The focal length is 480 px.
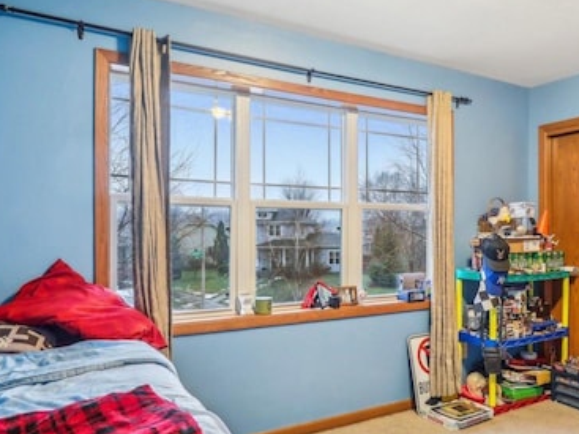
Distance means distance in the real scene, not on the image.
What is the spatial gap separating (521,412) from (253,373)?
1927mm

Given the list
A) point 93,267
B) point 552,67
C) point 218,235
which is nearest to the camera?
point 93,267

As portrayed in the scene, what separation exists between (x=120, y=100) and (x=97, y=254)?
849mm

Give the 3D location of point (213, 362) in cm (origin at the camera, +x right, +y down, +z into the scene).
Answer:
(-42, 83, 272)

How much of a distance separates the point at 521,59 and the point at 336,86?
4.60 feet

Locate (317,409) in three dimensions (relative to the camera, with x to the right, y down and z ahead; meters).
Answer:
(0.19, 1.24, 2.99)

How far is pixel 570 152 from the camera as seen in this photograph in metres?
3.73

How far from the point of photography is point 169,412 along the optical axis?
3.30 feet

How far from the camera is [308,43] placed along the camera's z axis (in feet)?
10.1

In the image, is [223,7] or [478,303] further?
[478,303]

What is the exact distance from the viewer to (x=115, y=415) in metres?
1.04

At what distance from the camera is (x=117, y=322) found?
209cm

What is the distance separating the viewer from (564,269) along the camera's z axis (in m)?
3.55

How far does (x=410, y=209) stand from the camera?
353cm

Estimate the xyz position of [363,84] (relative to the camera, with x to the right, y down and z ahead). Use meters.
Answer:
(0.51, -0.89, 3.25)

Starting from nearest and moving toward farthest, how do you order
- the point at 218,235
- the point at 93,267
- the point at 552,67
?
the point at 93,267, the point at 218,235, the point at 552,67

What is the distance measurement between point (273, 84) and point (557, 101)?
96.3 inches

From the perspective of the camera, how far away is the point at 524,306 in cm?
351

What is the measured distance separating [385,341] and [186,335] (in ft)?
4.56

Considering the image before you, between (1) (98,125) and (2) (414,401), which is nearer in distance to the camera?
(1) (98,125)

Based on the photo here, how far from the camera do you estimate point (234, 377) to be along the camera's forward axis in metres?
2.77

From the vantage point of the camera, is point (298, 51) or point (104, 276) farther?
point (298, 51)

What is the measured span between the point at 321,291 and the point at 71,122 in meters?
1.72
